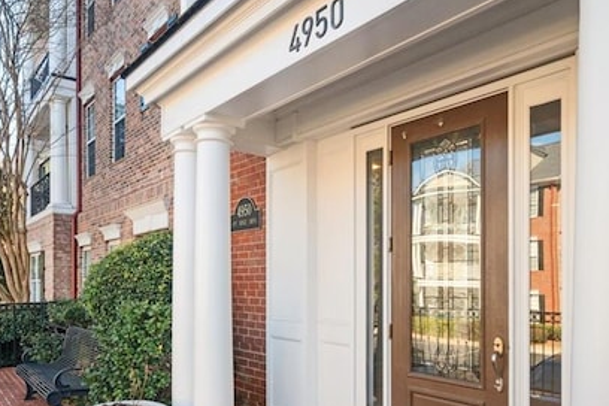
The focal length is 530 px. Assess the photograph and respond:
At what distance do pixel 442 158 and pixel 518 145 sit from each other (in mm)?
697

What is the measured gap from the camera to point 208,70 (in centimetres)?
445

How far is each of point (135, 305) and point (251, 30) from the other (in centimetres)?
314

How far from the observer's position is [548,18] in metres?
3.31

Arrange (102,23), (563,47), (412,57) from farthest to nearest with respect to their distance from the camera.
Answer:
(102,23) → (412,57) → (563,47)

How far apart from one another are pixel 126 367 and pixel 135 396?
1.00 feet

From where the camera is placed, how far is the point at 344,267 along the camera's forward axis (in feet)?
16.5

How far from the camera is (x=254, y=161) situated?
20.1 ft

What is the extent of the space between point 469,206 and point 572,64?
3.89ft

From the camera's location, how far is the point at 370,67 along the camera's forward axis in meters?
4.40

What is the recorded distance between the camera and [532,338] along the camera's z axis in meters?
3.46

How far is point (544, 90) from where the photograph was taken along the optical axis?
355 cm

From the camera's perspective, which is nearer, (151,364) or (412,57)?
(412,57)

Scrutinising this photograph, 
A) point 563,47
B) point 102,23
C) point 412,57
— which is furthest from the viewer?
point 102,23

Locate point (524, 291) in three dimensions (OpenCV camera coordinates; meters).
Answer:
(1.50, 0.61, 3.52)

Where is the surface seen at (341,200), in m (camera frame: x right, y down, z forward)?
(0.36, -0.01, 5.14)

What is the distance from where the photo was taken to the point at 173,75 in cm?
481

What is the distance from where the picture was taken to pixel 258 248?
5.92m

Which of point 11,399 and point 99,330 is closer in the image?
point 99,330

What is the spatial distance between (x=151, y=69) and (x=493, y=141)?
3100mm

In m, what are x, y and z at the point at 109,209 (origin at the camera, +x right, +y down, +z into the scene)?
(-3.74, 0.15, 10.20)

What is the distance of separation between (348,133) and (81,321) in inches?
252

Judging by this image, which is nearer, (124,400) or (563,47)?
(563,47)
